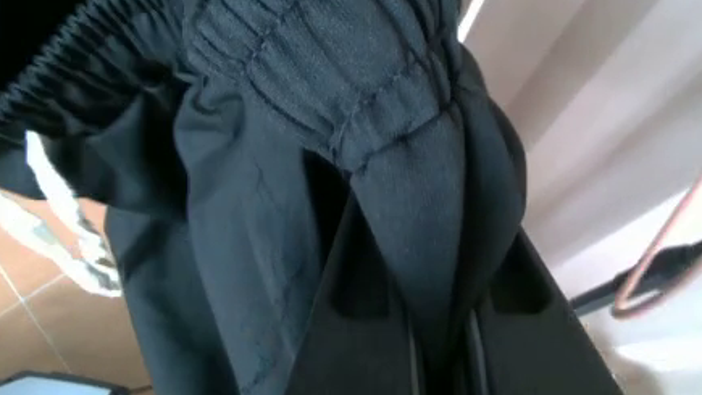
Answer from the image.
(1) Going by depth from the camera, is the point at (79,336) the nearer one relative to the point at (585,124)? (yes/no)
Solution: no
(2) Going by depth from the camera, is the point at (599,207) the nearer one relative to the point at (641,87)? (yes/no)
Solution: no
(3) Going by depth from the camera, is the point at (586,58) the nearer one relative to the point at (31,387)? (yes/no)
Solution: yes
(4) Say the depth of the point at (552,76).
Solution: roughly 77.8 centimeters
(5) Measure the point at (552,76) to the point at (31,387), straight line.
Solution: roughly 97.3 centimeters
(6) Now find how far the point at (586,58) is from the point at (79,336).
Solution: roughly 112.6 centimeters
